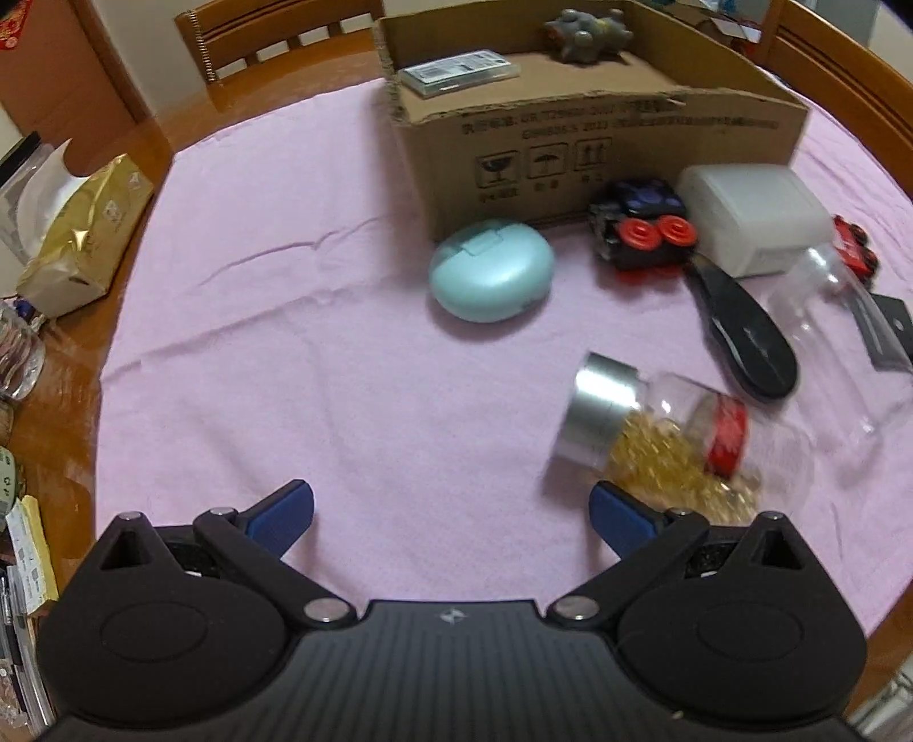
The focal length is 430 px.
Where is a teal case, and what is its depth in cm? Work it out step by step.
Location: (490, 271)
Endpoints: (428, 271), (554, 271)
Size in pixels = 554 - 428 = 126 px
Real size ≈ 5.7 cm
Distance = focal length × real size / size in pixels = 430 × 5.7 / 126 = 19.5 cm
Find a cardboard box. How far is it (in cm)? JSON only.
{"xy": [598, 149], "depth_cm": 17.3}
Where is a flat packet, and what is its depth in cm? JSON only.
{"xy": [457, 72], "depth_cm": 27.1}
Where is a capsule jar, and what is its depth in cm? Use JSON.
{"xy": [649, 440], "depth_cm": 12.1}
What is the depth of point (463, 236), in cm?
19.0
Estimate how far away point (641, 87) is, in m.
0.261
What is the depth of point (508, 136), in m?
0.161
